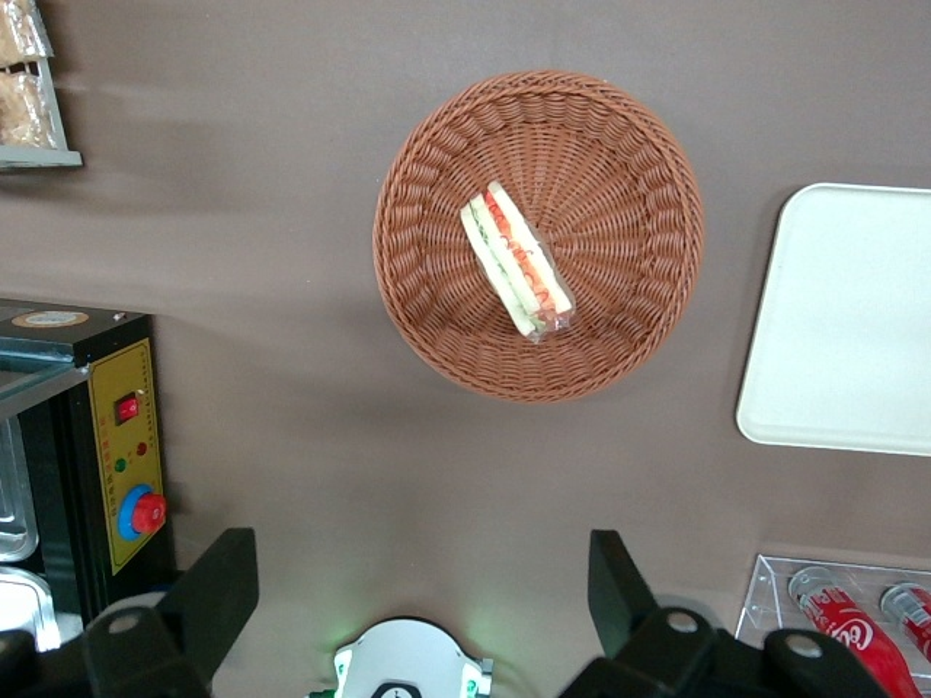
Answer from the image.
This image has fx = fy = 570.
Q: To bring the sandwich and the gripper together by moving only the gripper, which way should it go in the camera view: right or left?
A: right
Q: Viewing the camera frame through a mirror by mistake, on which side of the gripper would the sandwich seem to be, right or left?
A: left
